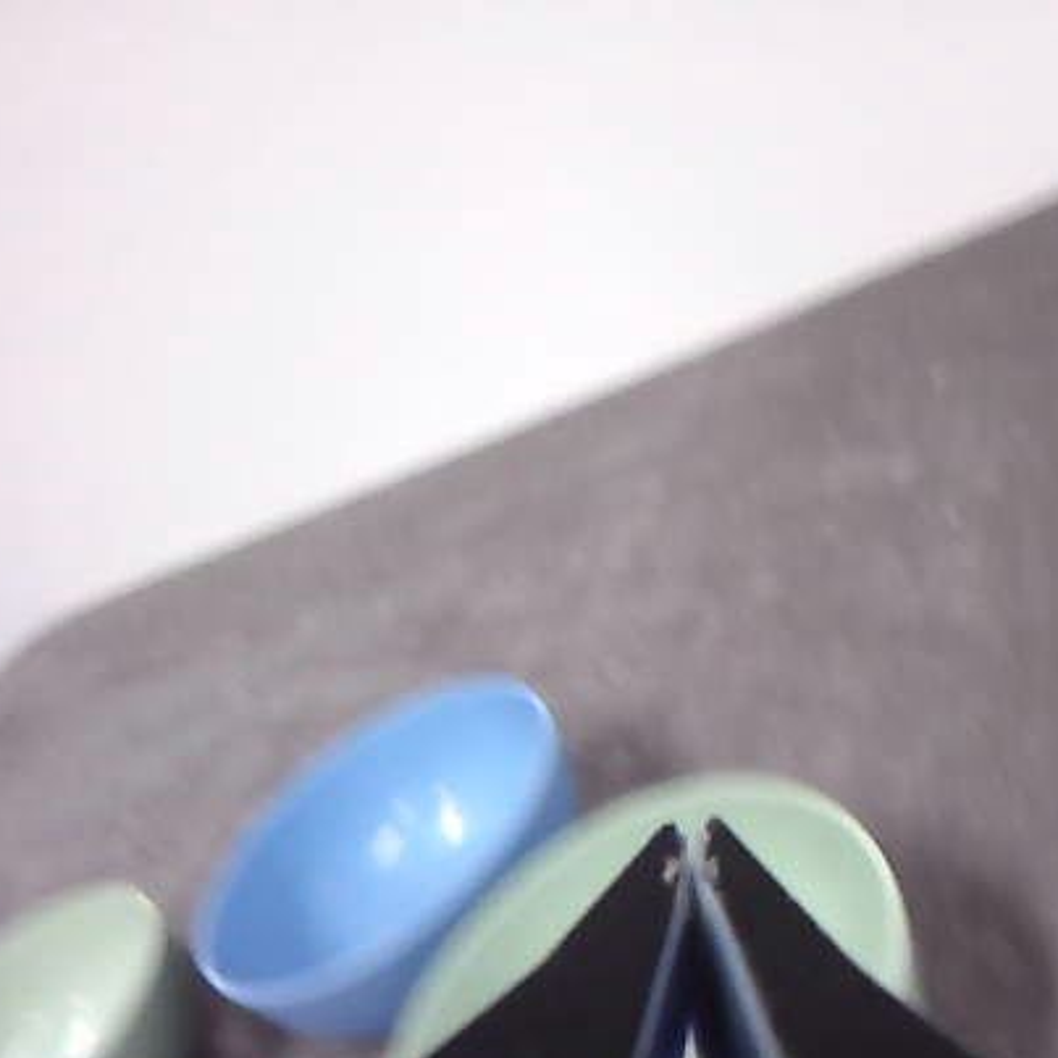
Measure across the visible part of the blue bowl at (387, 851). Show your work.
Actual span ≈ 13.4 cm
Edge pixels: (249, 1007), (524, 686)
Span in pixels = √((524 − 249)² + (1007 − 686)²) = 423 px
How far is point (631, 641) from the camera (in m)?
0.53
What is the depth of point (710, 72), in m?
0.70
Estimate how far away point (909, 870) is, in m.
0.34
